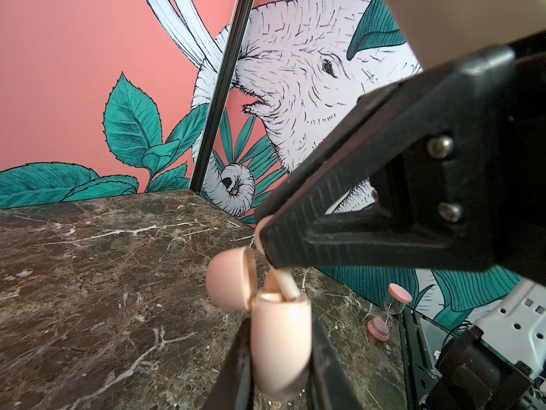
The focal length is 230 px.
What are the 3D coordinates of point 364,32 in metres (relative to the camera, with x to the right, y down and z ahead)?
(0.234, -0.411, 0.569)

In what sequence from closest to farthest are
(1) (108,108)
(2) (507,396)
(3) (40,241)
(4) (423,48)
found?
(4) (423,48) < (2) (507,396) < (3) (40,241) < (1) (108,108)

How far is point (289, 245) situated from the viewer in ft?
0.257

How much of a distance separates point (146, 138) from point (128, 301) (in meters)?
0.436

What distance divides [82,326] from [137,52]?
0.524 meters

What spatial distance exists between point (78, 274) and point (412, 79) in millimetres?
456

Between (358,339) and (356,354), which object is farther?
(358,339)

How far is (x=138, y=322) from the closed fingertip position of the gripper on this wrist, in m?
0.309

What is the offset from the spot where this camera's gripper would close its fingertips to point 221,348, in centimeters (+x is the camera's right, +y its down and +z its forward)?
(-7.4, 14.0, 23.7)

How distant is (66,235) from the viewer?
409 mm

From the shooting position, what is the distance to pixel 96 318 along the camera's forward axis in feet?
1.007

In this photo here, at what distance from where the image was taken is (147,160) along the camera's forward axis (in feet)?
2.165

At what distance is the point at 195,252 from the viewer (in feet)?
1.630

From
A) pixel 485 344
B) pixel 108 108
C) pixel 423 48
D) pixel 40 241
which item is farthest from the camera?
pixel 108 108

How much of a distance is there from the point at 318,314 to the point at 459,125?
0.461m

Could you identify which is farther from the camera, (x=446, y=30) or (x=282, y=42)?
(x=282, y=42)

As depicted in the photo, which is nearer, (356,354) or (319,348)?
(319,348)

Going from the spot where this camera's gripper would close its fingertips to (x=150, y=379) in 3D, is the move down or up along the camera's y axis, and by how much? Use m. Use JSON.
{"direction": "down", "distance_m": 0.135}

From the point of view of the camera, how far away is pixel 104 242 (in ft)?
1.399

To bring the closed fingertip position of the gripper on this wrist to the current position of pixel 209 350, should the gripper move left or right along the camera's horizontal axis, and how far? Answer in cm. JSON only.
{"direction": "left", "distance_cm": 8.8}

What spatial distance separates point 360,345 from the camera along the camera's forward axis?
0.432 meters

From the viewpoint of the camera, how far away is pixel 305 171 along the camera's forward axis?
0.304ft

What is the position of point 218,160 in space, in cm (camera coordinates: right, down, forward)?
(-19.1, -14.9, 81.9)

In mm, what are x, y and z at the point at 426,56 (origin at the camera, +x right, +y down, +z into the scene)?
(65, -59, 94)

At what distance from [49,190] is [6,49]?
243mm

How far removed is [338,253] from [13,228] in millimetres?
534

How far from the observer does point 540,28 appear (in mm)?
63
